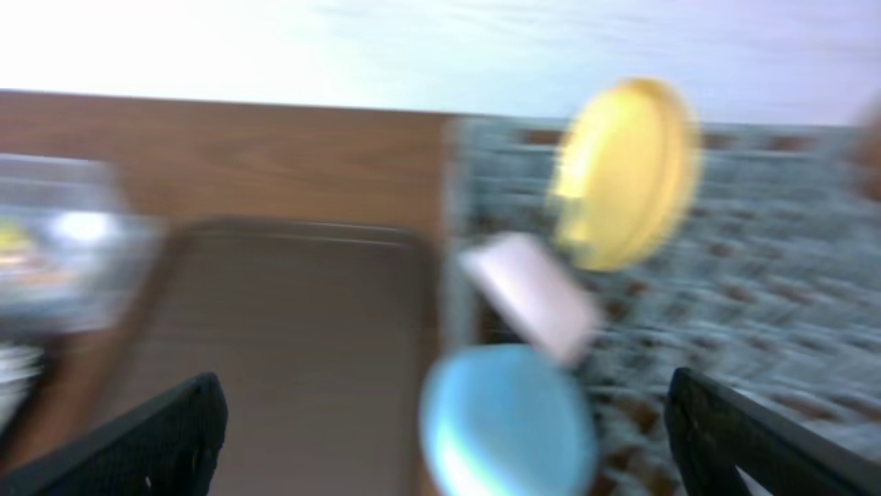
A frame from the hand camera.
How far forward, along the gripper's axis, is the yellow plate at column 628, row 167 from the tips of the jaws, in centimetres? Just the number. 33.4
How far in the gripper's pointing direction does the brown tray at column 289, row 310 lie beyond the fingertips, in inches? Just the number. 12.2
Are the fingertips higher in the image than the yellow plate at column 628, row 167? no
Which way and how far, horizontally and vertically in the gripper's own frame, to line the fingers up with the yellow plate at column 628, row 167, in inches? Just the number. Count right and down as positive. +6.9, +1.3
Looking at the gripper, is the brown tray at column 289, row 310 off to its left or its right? left
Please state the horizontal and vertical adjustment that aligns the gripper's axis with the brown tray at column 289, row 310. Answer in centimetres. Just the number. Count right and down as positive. -15.0, +17.6
